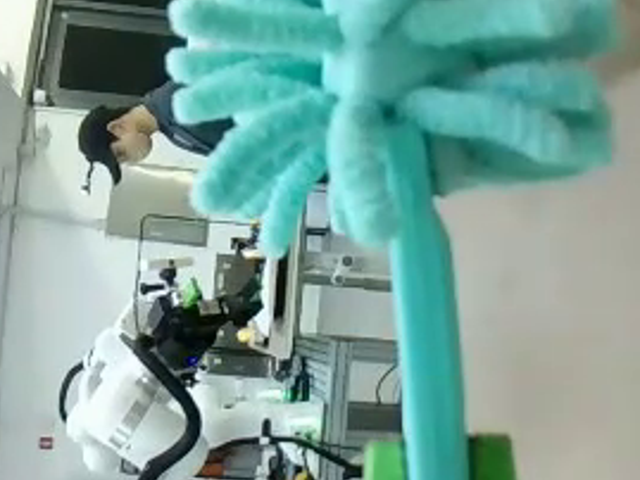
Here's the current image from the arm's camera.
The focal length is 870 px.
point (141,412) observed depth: 1.131 m.
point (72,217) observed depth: 5.847 m.
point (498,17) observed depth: 0.120 m.
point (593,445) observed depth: 0.673 m.
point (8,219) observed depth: 5.772 m.
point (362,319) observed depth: 3.323 m.
